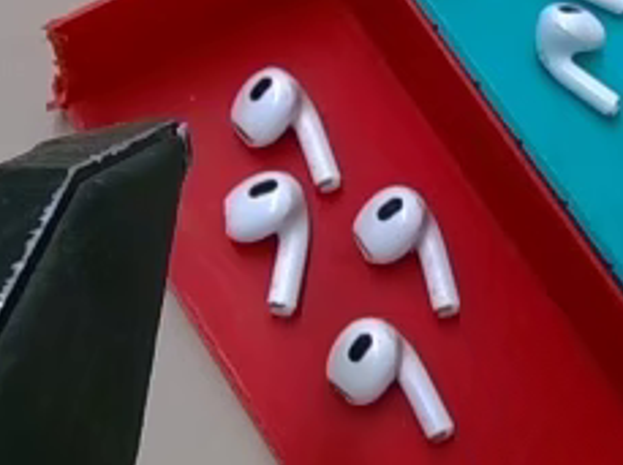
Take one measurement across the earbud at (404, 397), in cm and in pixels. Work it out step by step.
True span ≈ 2.9 cm
Opposite edges: (340, 333), (444, 437)
Span in pixels = √((444 − 340)² + (437 − 333)²) = 147 px
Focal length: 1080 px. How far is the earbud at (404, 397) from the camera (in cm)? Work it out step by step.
Distance from the camera = focal length × true span ÷ span in pixels = 1080 × 2.9 ÷ 147 = 21.3 cm
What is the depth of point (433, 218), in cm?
23.5
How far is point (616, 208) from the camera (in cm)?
25.1
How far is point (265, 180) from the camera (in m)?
0.227
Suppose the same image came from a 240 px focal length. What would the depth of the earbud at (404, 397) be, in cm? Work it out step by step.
Distance from the camera = focal length × true span ÷ span in pixels = 240 × 2.9 ÷ 147 = 4.7 cm
